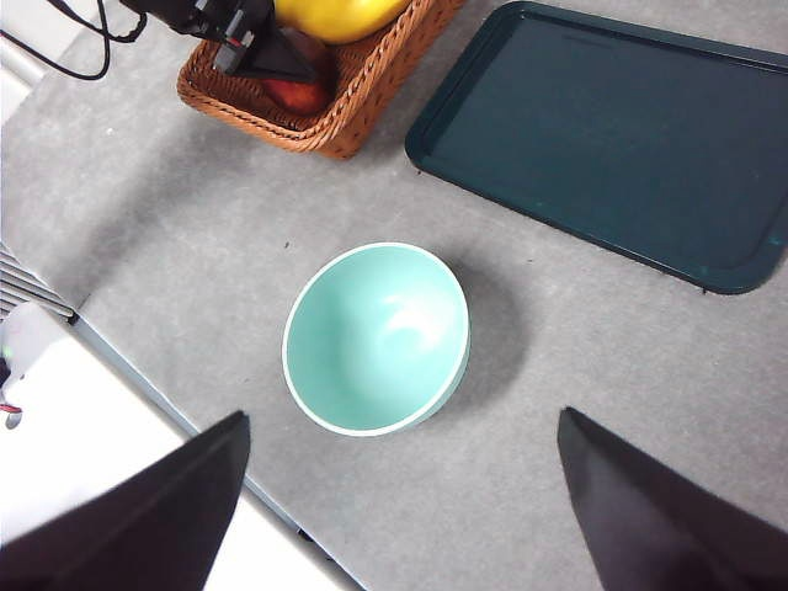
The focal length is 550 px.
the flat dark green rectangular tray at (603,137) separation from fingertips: 0.32 m
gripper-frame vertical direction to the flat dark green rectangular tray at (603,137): up
